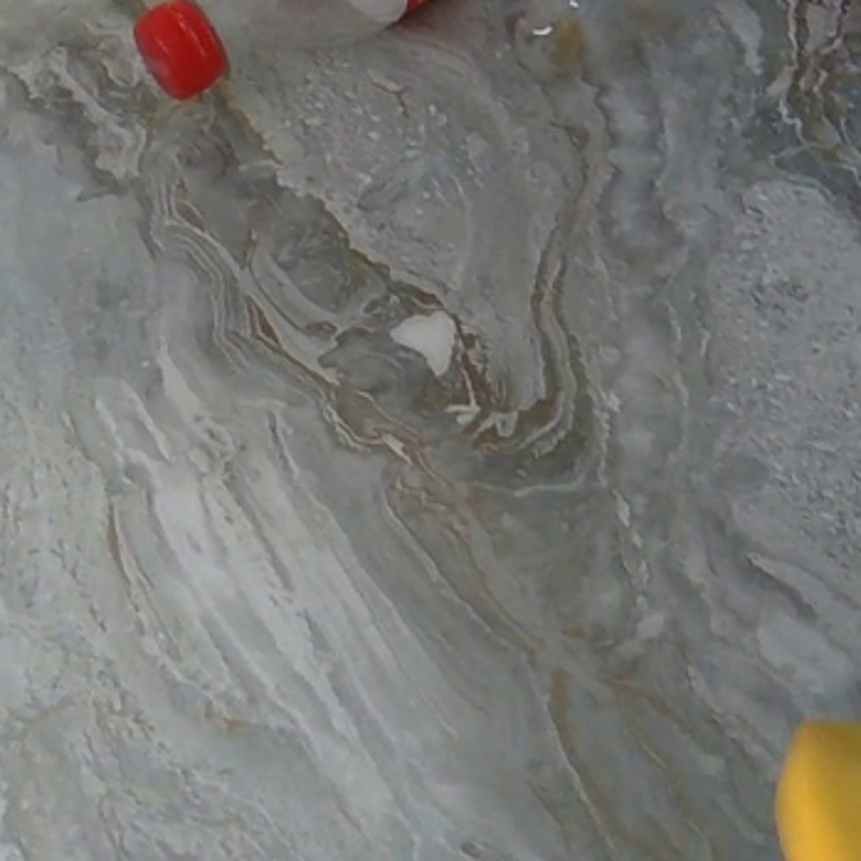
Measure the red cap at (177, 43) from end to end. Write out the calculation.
Physical size ~ 3.0 cm
Opposite edges: (157, 5), (203, 89)
Size in the image = sqrt((203 - 157)**2 + (89 - 5)**2) = 96 px
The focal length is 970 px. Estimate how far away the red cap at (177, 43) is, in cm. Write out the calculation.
Depth = focal length * physical size / size in the image = 970 * 3.0 / 96 = 30.3 cm
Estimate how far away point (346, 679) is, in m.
0.258
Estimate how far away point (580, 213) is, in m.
0.309
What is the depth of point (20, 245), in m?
0.334
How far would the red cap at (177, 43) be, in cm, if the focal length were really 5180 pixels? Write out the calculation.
Depth = focal length * physical size / size in the image = 5180 * 3.0 / 96 = 161.9 cm
